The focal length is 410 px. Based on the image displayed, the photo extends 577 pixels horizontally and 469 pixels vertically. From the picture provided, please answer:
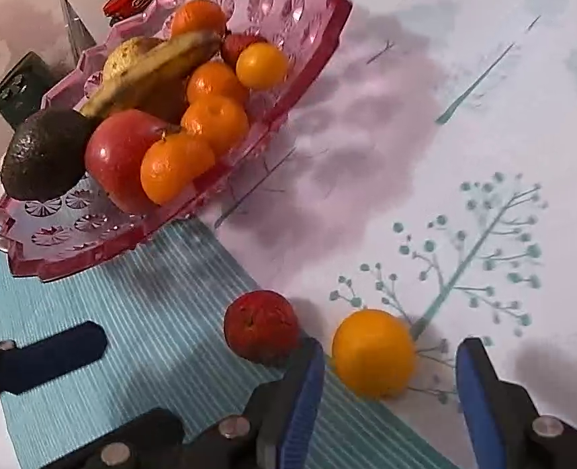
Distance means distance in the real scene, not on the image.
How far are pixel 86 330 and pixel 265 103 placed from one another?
0.164 metres

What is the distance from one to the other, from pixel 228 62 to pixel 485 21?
0.189 meters

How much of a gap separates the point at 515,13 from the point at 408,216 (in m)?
0.201

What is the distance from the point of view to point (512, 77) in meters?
0.214

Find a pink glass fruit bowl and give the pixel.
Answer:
(314, 48)

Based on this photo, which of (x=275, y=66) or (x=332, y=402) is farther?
(x=275, y=66)

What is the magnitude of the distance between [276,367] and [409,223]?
9.4 centimetres

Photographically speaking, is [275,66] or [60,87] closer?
[275,66]

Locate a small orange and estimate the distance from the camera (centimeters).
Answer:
(375, 352), 14.2 centimeters

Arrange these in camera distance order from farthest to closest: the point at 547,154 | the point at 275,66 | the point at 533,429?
the point at 275,66, the point at 547,154, the point at 533,429

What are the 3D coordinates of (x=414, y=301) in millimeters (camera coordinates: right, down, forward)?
(55, 30, 173)

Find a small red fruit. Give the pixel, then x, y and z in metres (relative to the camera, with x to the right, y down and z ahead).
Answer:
[262, 325], at (-0.012, 0.037, 0.166)

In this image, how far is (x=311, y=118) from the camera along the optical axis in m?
0.256

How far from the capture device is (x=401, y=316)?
0.564ft

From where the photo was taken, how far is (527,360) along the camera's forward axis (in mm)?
140

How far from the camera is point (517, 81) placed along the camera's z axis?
0.212 meters

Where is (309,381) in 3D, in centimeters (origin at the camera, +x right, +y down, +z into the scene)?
(0.4, 3.8, 10.3)

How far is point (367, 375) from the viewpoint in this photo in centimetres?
14.2

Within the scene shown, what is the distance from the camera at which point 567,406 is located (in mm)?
124

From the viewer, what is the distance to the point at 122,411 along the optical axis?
206 mm
